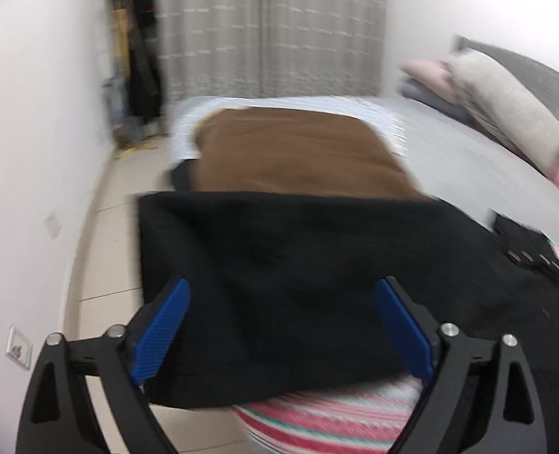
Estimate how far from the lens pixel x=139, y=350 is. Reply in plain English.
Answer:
Its depth is about 0.06 meters.
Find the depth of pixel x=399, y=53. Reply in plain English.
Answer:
Pixel x=399, y=53 sits about 1.82 meters away.
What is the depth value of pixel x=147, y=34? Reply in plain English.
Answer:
Roughly 1.19 meters from the viewpoint.
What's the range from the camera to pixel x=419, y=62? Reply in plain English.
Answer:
Its depth is about 1.25 meters.
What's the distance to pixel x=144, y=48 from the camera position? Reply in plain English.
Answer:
That's 1.23 meters.
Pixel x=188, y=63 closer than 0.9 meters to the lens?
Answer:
no
